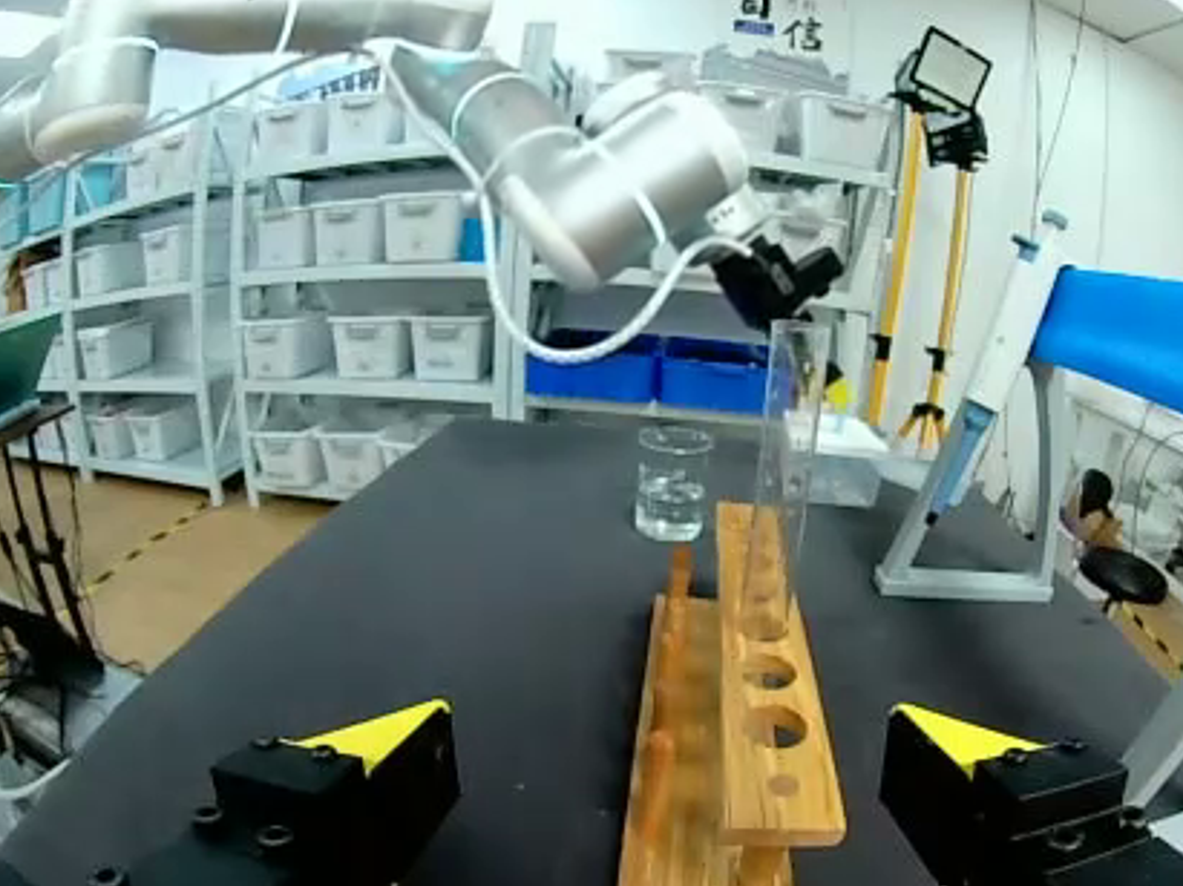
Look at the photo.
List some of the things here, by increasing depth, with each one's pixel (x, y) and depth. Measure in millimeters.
1. white storage bin: [292, 130]; 1576 mm
2. white storage bin: [824, 128]; 1593 mm
3. white storage bin: [355, 122]; 1602 mm
4. white storage bin: [752, 110]; 1610 mm
5. white storage bin: [415, 225]; 1696 mm
6. white storage bin: [343, 231]; 1747 mm
7. white storage bin: [283, 234]; 1760 mm
8. blue storage bin: [709, 375]; 1836 mm
9. blue storage bin: [628, 375]; 1845 mm
10. white storage bin: [364, 346]; 1899 mm
11. white storage bin: [300, 346]; 1923 mm
12. white storage bin: [447, 349]; 1936 mm
13. white storage bin: [283, 458]; 2001 mm
14. white storage bin: [159, 430]; 2045 mm

